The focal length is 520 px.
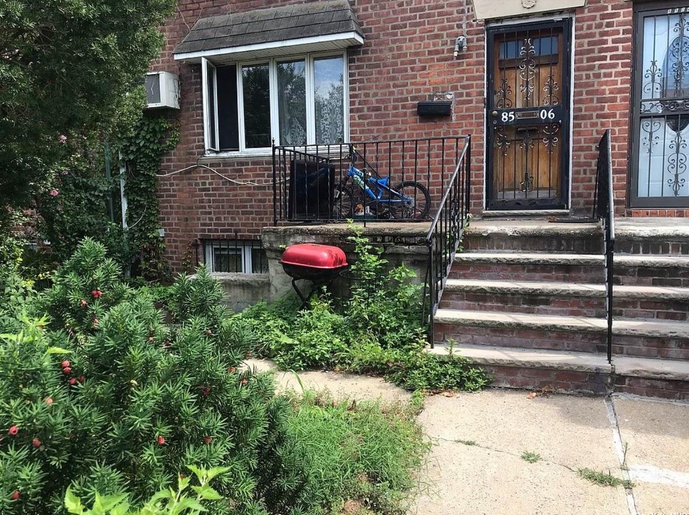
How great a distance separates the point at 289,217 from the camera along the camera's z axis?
5936mm

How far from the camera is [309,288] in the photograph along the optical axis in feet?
17.7

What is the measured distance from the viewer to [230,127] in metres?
7.38

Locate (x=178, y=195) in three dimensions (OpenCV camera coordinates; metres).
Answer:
(-2.37, -0.89, 7.44)

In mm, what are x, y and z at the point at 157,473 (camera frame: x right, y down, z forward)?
(-541, 626, 1505)

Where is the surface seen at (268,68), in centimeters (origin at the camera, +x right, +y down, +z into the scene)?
(-105, -259, 717)

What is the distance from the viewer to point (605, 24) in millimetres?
5717

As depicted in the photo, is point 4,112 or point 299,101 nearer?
point 4,112

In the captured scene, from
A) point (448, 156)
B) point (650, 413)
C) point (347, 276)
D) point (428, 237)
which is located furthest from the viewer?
point (448, 156)

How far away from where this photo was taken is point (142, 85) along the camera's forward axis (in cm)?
562

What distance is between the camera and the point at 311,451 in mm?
2507

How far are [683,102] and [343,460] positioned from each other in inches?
217

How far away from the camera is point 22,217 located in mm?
6926

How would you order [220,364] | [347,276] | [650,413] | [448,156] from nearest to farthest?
1. [220,364]
2. [650,413]
3. [347,276]
4. [448,156]

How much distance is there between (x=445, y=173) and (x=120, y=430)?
546cm

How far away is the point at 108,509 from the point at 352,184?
480 cm

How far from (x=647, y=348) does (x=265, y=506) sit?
3.09 m

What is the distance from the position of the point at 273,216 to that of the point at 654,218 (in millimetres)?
4433

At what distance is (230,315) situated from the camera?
2.32 metres

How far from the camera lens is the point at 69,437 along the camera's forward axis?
55.6 inches

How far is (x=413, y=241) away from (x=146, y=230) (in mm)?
4343

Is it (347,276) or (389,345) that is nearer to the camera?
(389,345)

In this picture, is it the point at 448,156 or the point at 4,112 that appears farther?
the point at 448,156
